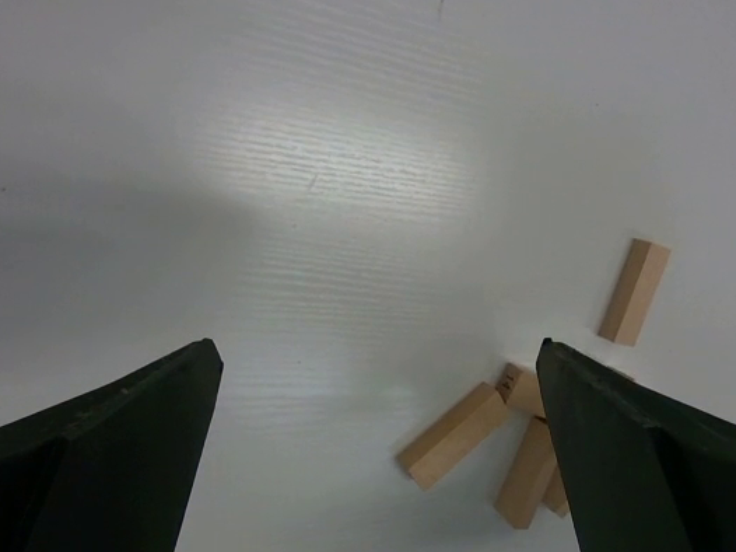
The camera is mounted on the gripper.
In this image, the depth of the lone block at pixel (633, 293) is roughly 374 millimetres.
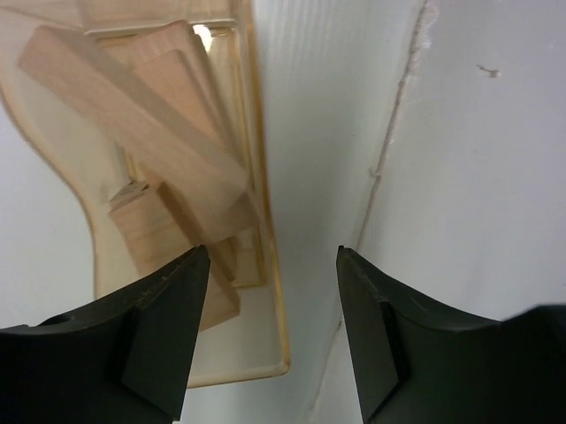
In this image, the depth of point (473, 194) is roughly 197 millimetres.
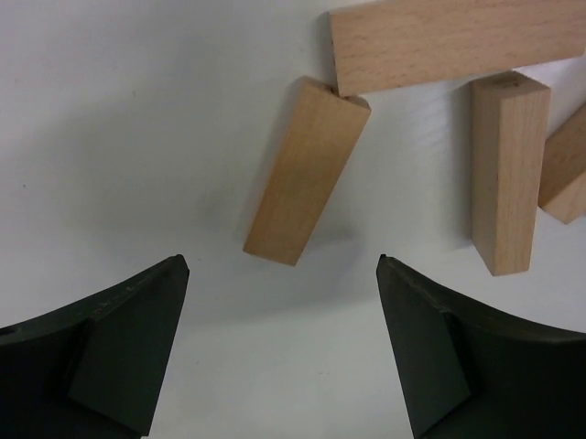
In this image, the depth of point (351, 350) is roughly 214 millimetres.
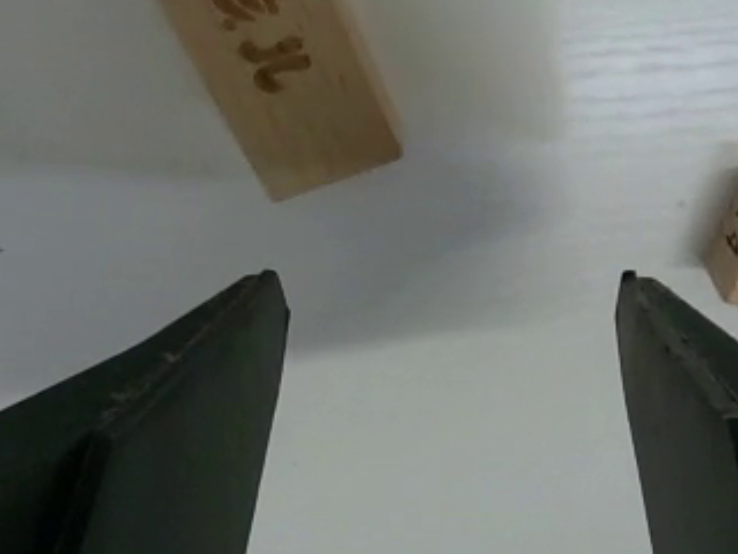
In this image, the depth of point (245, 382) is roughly 130 millimetres.
